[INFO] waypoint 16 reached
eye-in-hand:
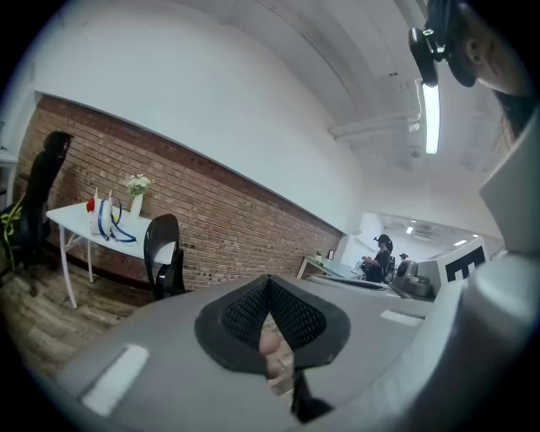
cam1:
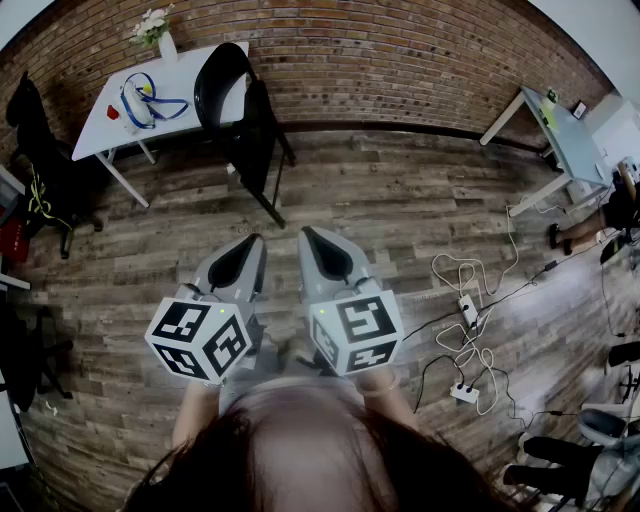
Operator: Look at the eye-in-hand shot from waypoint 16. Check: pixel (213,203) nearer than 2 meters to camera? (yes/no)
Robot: yes
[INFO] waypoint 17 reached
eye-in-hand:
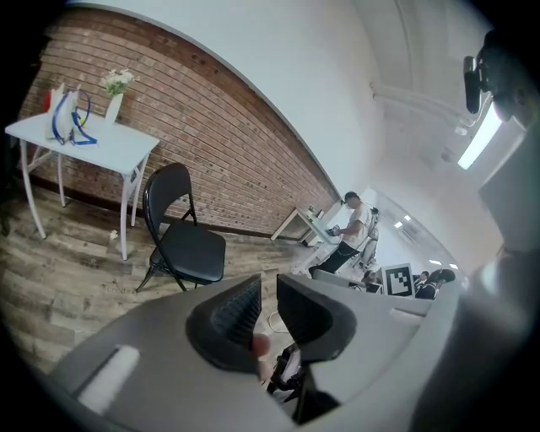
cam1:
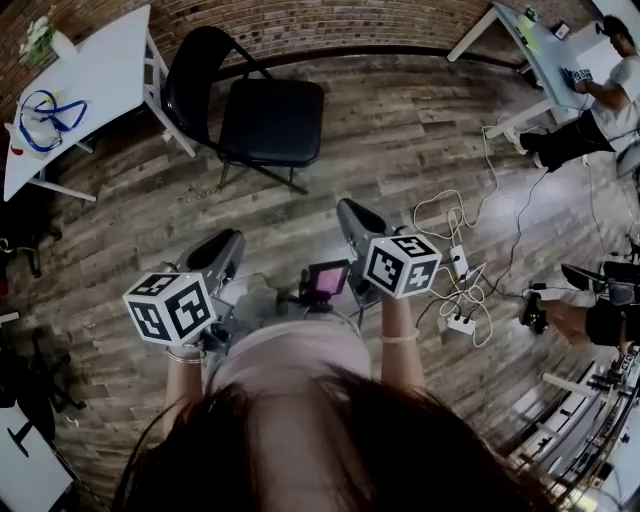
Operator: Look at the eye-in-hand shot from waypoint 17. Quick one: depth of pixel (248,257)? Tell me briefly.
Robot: 1.49 meters from the camera.
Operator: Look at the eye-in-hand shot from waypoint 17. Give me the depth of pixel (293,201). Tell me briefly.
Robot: Depth: 1.90 meters.
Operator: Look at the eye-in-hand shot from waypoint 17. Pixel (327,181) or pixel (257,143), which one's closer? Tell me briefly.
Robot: Pixel (257,143) is closer to the camera.
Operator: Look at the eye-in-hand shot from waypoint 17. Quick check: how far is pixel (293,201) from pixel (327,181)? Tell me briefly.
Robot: Close to 0.75 meters.
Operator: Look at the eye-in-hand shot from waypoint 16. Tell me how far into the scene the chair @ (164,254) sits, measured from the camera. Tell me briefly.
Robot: Roughly 0.54 meters from the viewpoint.
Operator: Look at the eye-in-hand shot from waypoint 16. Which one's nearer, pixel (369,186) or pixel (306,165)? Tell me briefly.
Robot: Pixel (306,165) is the nearer one.
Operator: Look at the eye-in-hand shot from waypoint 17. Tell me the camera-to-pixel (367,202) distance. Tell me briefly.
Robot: 2.48 meters.
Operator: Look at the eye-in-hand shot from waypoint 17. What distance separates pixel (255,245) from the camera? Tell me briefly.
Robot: 1.78 meters, roughly.
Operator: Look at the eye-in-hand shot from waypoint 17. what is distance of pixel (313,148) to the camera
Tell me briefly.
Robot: It's roughly 1.25 meters from the lens.
